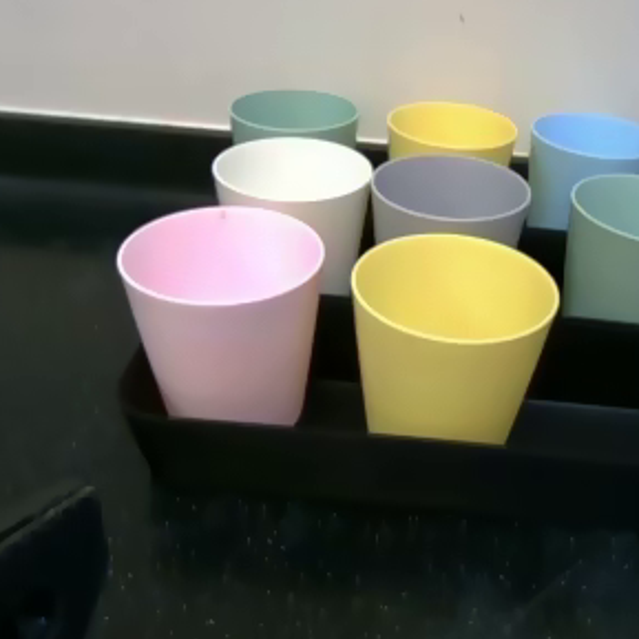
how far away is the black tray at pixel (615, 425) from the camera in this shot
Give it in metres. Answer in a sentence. From where the picture was taken, the black tray at pixel (615, 425) is about 0.337 metres away.
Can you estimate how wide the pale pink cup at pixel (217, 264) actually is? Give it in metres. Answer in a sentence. The pale pink cup at pixel (217, 264) is approximately 0.065 metres in width.
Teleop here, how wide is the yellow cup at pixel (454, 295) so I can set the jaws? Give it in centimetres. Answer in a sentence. To grasp the yellow cup at pixel (454, 295), the gripper must open about 6.5 centimetres.
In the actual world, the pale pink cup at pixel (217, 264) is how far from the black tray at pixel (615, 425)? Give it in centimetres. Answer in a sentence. Taking depth into account, the pale pink cup at pixel (217, 264) and the black tray at pixel (615, 425) are 19.5 centimetres apart.
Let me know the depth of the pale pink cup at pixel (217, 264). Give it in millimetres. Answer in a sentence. The pale pink cup at pixel (217, 264) is at a depth of 297 millimetres.
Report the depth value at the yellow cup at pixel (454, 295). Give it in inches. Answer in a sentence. From where the picture was taken, the yellow cup at pixel (454, 295) is about 11.6 inches away.
